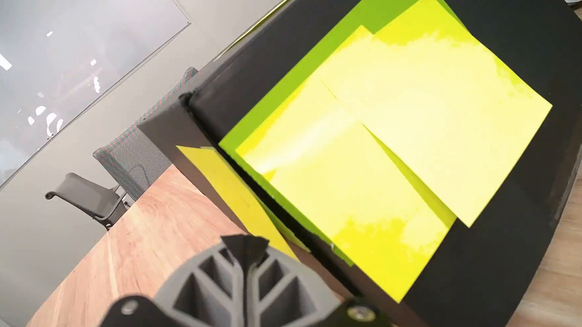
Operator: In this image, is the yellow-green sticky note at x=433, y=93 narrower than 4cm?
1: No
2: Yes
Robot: 1
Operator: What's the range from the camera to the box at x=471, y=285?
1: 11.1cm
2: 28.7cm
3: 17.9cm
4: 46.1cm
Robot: 1
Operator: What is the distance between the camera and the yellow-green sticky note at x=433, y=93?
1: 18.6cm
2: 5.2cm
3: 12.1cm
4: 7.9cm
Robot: 3
